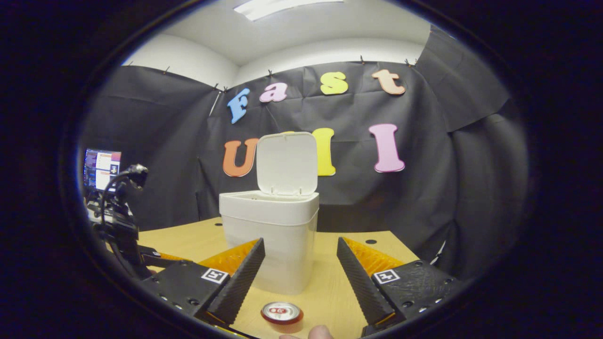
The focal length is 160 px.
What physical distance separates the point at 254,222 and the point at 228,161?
0.904 meters

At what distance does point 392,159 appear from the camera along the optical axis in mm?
663

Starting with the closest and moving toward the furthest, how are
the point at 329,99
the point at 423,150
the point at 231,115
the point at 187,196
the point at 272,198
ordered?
the point at 272,198 < the point at 423,150 < the point at 329,99 < the point at 187,196 < the point at 231,115

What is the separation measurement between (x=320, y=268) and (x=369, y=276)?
445 millimetres

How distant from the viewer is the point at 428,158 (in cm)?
58.9

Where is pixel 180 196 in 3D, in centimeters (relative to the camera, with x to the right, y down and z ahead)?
(-96.9, 18.8, 87.1)

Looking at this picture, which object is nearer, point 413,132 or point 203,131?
point 413,132

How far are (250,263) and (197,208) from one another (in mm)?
1273

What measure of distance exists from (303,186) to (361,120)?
608mm

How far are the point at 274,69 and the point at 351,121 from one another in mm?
1044

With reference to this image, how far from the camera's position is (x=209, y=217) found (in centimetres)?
101.4

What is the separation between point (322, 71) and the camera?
85.6 centimetres

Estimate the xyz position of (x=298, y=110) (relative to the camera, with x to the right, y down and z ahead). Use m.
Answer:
(-0.032, -0.479, 0.896)

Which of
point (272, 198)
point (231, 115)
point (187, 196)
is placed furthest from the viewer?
point (231, 115)

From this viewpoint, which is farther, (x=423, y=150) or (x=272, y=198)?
(x=423, y=150)

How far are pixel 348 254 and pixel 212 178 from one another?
1.188 meters

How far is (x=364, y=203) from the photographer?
71.4cm

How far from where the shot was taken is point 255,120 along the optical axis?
0.992 metres

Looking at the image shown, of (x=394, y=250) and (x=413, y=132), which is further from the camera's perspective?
(x=413, y=132)

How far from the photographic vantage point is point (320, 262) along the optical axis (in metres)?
0.458

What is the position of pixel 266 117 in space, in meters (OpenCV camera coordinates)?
(-0.257, -0.465, 0.964)

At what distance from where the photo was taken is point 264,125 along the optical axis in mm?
963

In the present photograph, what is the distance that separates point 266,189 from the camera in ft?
1.540
